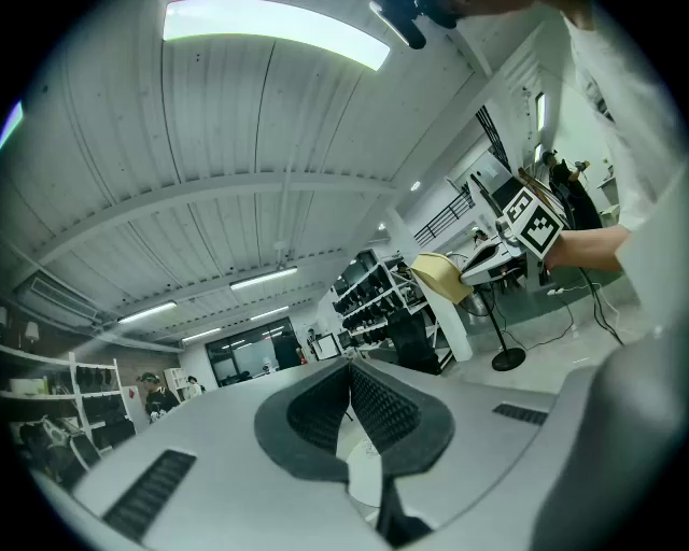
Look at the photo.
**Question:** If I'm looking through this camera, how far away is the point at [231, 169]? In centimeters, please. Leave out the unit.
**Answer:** 122.7

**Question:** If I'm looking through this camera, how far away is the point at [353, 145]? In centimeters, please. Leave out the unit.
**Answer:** 160.7

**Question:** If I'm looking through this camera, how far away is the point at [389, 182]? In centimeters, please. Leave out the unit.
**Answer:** 244.4

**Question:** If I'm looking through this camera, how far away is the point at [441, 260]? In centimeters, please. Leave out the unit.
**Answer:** 33.1

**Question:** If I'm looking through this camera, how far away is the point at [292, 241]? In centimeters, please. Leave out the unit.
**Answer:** 282.4

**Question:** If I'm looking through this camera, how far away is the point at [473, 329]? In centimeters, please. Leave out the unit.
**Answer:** 218.4

